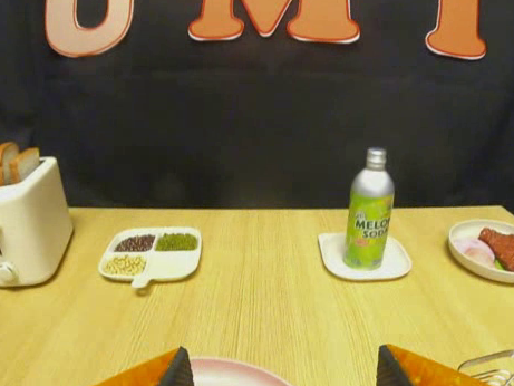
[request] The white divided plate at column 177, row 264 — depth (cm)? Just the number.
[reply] 51.4
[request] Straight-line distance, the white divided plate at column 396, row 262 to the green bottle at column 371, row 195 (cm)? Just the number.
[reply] 14.5
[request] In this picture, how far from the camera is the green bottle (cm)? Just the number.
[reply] 47.3
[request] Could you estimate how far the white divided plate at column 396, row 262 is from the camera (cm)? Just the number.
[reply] 53.9
